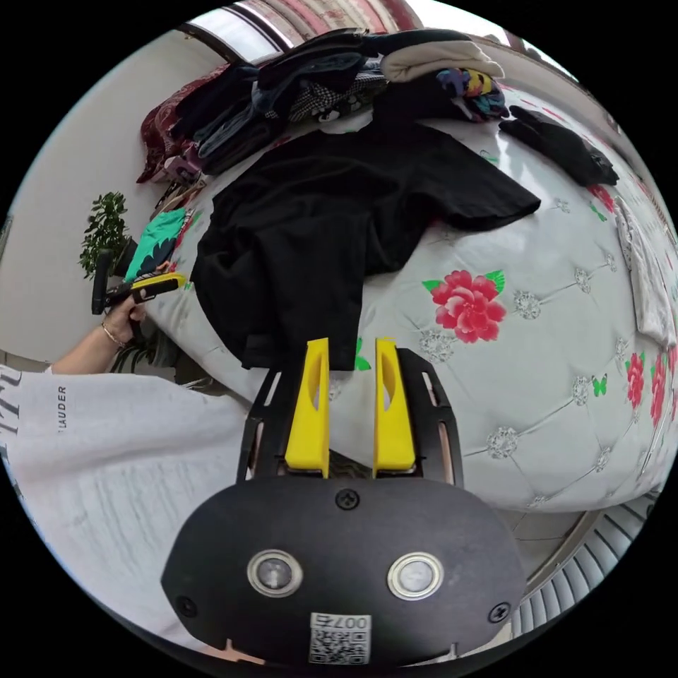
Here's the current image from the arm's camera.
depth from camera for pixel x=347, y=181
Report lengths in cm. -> around 23.2 cm
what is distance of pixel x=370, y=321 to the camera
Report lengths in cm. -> around 20.9 cm
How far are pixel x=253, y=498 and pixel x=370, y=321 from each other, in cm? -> around 18.8 cm
